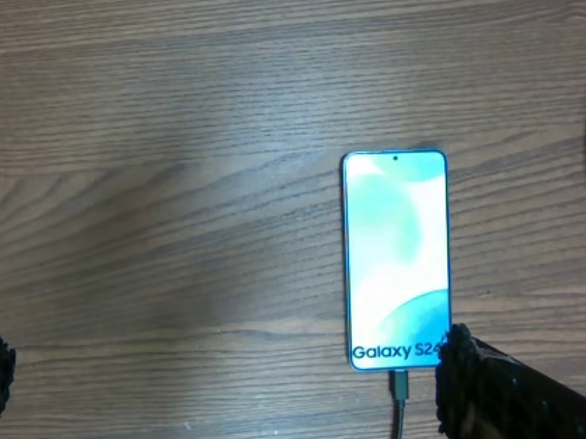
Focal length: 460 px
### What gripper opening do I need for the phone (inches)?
The phone is roughly 2.9 inches across.

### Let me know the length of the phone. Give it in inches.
Tip to tip, the phone measures about 6.1 inches.

